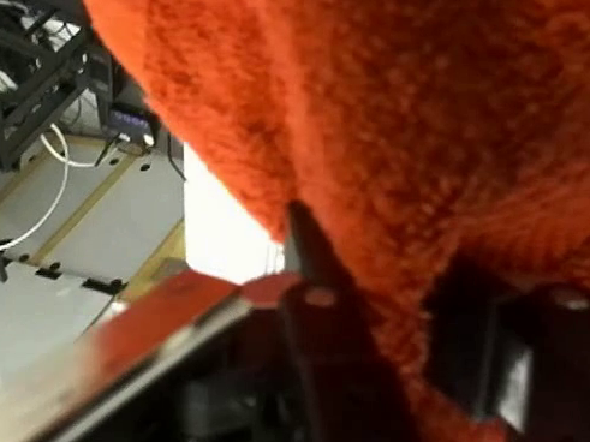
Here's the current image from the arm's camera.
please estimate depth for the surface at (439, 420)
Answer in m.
It's about 0.14 metres away.
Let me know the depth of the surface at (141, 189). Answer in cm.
221 centimetres or so.
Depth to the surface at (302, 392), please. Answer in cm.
Close to 10 centimetres.
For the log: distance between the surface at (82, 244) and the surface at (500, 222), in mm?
Roughly 2025 millimetres.
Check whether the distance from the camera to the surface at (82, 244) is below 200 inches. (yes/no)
Yes
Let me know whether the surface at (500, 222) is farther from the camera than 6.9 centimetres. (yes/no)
Yes
